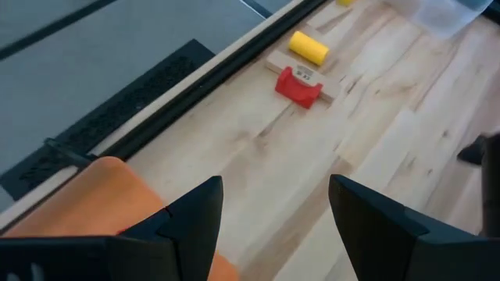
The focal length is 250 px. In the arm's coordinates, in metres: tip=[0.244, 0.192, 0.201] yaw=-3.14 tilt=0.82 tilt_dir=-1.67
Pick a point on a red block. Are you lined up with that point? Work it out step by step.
Red block: pixel (296, 84)
Going straight down, the gripper lands at: (242, 240)
Gap right in the picture ≈ 0.074 m
Gap up in the picture ≈ 0.215 m
Picture right, in the arm's axes = (cos(yaw), sin(yaw)) = (cos(-3.14), sin(-3.14)) = (-1.000, -0.002)
Picture up, in the arm's axes = (-sin(yaw), cos(yaw)) = (0.002, -1.000)
Move = gap right · picture right + gap up · picture up = 0.074 · (-1.000, -0.002) + 0.215 · (0.002, -1.000) = (-0.074, -0.215) m
Target = tip + move = (0.244, 0.192) + (-0.074, -0.215) = (0.170, -0.023) m
Length of the move = √((-0.074)² + (-0.215)²) = 0.227 m
Lined up (within 0.02 m)? 0.227 ≥ 0.02, so no
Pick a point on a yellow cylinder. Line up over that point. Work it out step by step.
Yellow cylinder: pixel (308, 48)
Going straight down, the gripper lands at: (242, 240)
Gap right in the picture ≈ 0.095 m
Gap up in the picture ≈ 0.281 m
Picture right, in the arm's axes = (cos(yaw), sin(yaw)) = (cos(-3.14), sin(-3.14)) = (-1.000, -0.002)
Picture up, in the arm's axes = (-sin(yaw), cos(yaw)) = (0.002, -1.000)
Move = gap right · picture right + gap up · picture up = 0.095 · (-1.000, -0.002) + 0.281 · (0.002, -1.000) = (-0.094, -0.281) m
Target = tip + move = (0.244, 0.192) + (-0.094, -0.281) = (0.150, -0.089) m
Length of the move = √((-0.094)² + (-0.281)²) = 0.296 m
Lined up to begin with (within 0.02 m)? 0.296 ≥ 0.02, so no
